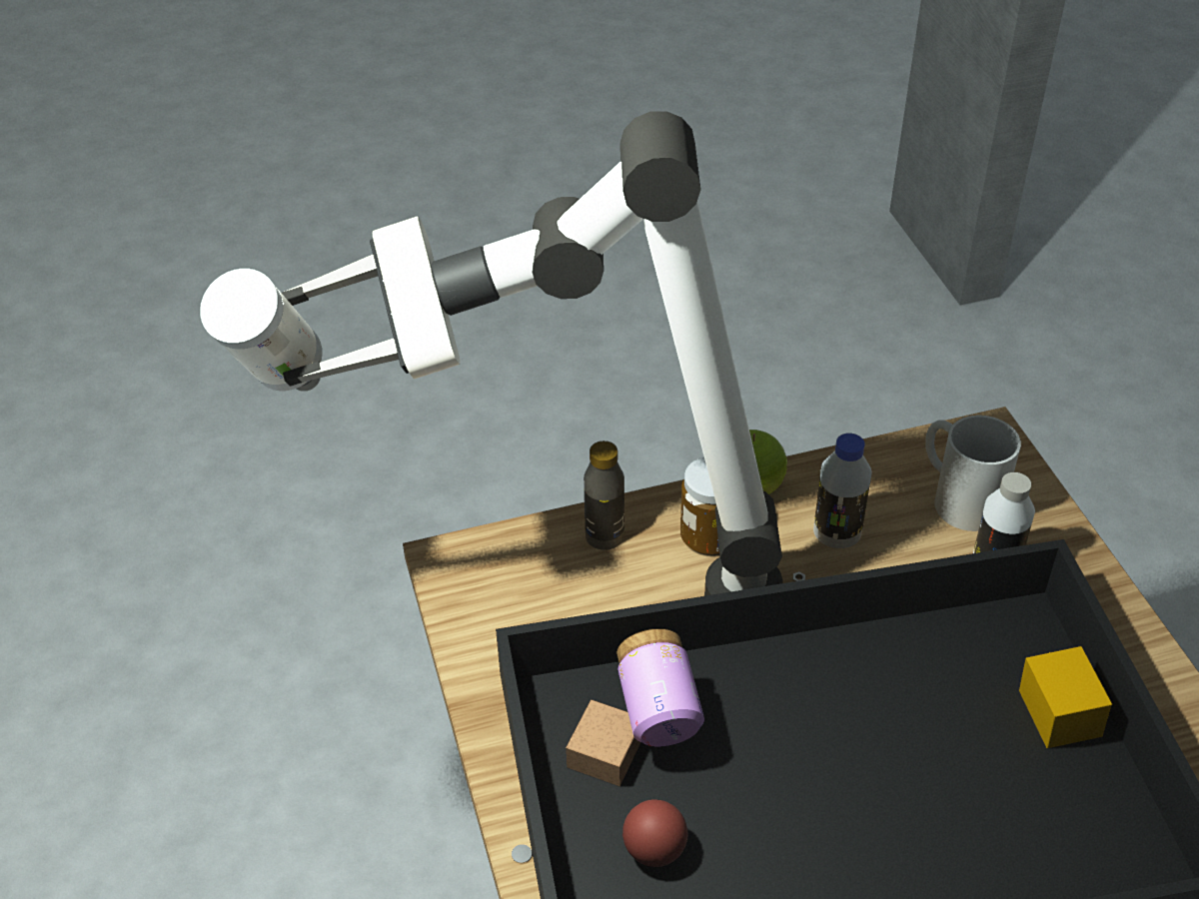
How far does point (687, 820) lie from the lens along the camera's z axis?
1419 mm

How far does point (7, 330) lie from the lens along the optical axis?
3061 mm

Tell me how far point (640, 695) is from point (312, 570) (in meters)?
1.29

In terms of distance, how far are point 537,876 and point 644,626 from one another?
0.915ft

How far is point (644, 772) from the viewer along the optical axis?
1.46 m

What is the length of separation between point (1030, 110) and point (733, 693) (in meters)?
1.66

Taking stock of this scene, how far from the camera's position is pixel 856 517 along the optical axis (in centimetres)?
163.4

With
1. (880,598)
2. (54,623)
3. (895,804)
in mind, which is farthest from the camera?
(54,623)

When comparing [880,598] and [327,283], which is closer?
[327,283]

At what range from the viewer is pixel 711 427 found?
1402 mm

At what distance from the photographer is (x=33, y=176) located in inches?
135.96

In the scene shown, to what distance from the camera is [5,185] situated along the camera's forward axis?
3.43 m

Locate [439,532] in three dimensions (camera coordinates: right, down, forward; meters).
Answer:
(-0.283, 0.147, 2.649)

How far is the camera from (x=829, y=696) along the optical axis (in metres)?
1.52

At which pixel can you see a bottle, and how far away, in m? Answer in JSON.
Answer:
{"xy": [1006, 515], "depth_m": 1.566}

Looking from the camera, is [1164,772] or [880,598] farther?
[880,598]

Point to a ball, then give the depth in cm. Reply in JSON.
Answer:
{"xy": [654, 833], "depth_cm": 134.7}

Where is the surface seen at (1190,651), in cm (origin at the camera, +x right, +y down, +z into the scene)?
(96.2, 32.9, 244.2)

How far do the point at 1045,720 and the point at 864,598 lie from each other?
216mm
